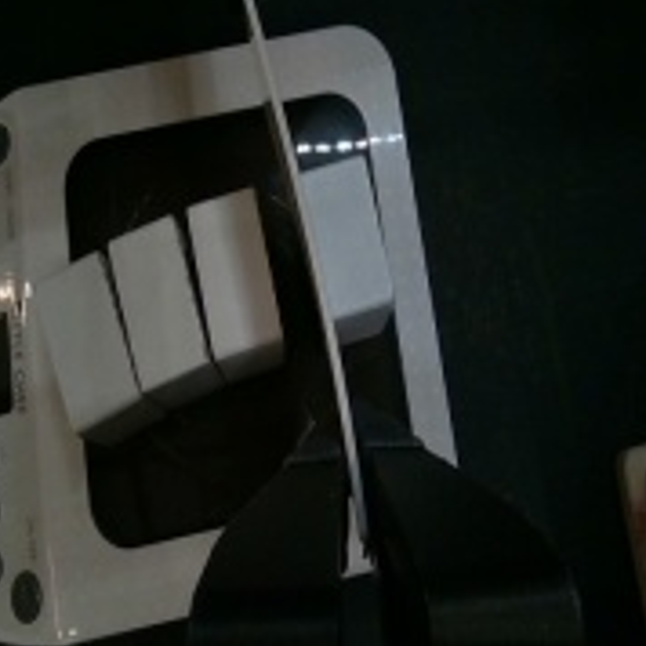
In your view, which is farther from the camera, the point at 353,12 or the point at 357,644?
the point at 353,12

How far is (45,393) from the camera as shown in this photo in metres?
0.21

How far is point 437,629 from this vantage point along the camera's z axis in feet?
0.23

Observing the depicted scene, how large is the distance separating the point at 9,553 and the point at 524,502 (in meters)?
0.20

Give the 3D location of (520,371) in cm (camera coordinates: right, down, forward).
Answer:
(8.4, 1.6, 24.2)

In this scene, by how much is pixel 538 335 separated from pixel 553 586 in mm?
186

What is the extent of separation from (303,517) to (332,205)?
107 millimetres

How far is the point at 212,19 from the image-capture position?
0.27m

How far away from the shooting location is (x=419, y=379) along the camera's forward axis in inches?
8.33

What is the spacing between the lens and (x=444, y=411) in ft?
0.69

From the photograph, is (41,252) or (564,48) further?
(564,48)

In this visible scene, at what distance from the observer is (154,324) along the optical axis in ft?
0.58

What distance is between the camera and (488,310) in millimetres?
247

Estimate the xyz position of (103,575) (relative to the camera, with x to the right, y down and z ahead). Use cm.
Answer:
(-7.8, 6.7, 19.9)

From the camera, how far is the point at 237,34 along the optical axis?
0.27 metres

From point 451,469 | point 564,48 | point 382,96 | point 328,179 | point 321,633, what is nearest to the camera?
point 321,633

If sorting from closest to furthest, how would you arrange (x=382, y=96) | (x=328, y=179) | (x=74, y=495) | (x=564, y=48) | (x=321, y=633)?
(x=321, y=633), (x=328, y=179), (x=74, y=495), (x=382, y=96), (x=564, y=48)

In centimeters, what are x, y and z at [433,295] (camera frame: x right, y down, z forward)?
(4.8, -0.9, 24.8)

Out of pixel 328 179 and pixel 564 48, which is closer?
pixel 328 179

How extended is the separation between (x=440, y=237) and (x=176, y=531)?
0.14 metres

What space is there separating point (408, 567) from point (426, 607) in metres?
0.01

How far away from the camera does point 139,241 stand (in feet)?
0.60

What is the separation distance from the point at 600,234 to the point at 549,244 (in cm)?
2.4
